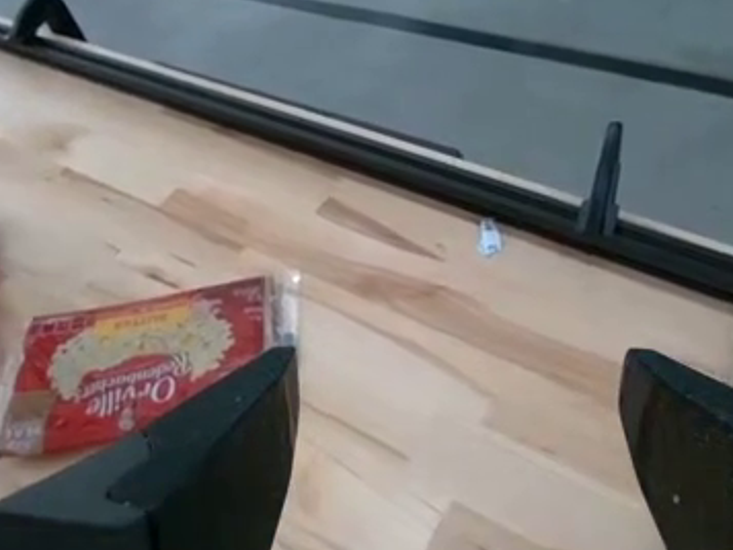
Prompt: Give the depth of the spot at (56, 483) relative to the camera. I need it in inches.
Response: approx. 2.6 inches

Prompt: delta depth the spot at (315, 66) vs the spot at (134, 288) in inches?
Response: approx. 67.8 inches

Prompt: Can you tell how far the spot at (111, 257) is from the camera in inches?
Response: approx. 20.4 inches

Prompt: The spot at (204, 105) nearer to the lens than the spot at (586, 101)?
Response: yes

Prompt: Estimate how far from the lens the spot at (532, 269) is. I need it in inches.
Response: approx. 17.6 inches

